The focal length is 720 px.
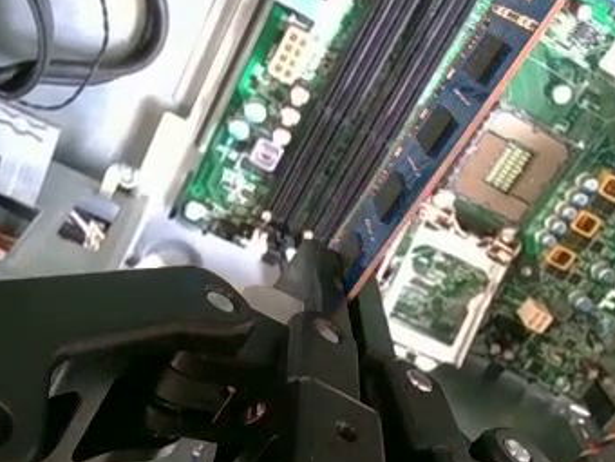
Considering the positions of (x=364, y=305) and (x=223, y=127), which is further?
(x=223, y=127)

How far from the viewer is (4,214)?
0.32 metres

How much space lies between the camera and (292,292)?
0.14 m

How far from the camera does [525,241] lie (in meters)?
0.33

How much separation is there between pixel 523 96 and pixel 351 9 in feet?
0.26

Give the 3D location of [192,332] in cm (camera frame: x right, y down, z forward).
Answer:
(-1.6, 1.4, 10.1)

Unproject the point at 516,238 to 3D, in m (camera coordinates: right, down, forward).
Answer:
(0.094, 0.004, 0.325)

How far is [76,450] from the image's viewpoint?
9.6 centimetres

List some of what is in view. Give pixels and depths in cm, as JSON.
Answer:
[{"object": "ram", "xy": [447, 124], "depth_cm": 13.7}]

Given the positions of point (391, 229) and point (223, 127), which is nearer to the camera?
point (391, 229)

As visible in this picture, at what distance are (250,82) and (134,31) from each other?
52mm

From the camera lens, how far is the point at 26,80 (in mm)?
280

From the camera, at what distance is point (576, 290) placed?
0.34 metres

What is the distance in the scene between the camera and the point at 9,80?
283 millimetres

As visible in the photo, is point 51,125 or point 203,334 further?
point 51,125

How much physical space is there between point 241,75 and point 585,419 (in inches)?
9.32

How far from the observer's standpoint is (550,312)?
0.33m

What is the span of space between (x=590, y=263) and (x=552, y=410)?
8.3 cm
